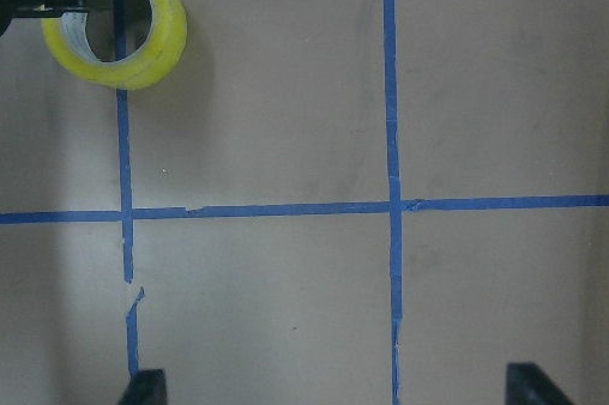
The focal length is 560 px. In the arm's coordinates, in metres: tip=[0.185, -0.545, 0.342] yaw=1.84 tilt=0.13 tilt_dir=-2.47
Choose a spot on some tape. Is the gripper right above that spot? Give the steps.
Tape: at (143, 68)
Spot straight below the gripper: (329, 249)
Offset right in the image: about -0.148 m
Offset up in the image: about 0.157 m
Image right, in the arm's axes = (cos(yaw), sin(yaw)) = (cos(1.84), sin(1.84)) = (-0.266, 0.964)
Image up, in the arm's axes = (-sin(yaw), cos(yaw)) = (-0.964, -0.266)
Move = offset right * image right + offset up * image up = -0.148 * (-0.266, 0.964) + 0.157 * (-0.964, -0.266) = (-0.112, -0.184) m
Goal = tip + move = (0.185, -0.545) + (-0.112, -0.184) = (0.073, -0.729) m
Distance to move = sqrt((-0.112)^2 + (-0.184)^2) = 0.215 m
Lined up (within 0.02 m)? 0.215 >= 0.02, so no
